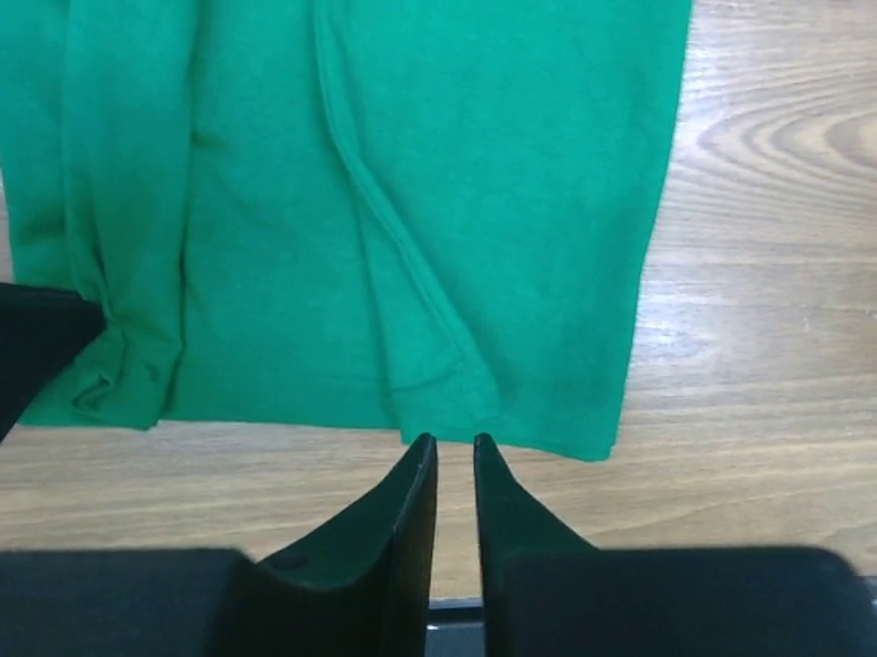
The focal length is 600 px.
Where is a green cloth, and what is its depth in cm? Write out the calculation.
Location: (336, 213)
Edges: (11, 229), (650, 229)
Span in the image = 650 − 11 = 639 px
True span ≈ 21.4 cm
Distance from the camera = focal length × true span / span in the image = 600 × 21.4 / 639 = 20.1 cm
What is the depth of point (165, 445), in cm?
22.6
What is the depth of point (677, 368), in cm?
23.5
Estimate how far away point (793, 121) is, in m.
0.21
